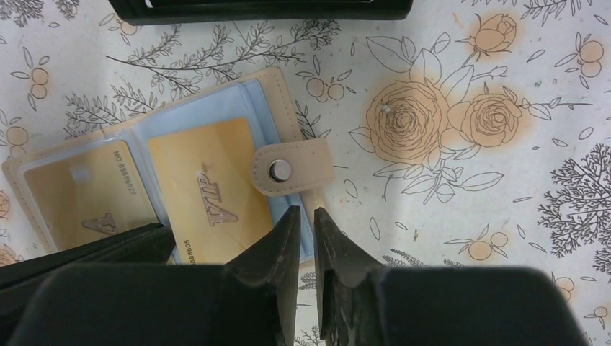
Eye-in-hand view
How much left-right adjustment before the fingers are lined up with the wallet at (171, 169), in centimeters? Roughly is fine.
Something like 7 cm to the left.

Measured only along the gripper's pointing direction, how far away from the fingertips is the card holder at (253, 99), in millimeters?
I'd say 47 mm.

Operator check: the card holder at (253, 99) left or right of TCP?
Left.

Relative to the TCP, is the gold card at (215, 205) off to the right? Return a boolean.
false

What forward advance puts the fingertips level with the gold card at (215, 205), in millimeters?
9 mm from the fingertips.

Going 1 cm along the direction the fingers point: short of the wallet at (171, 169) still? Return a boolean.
true

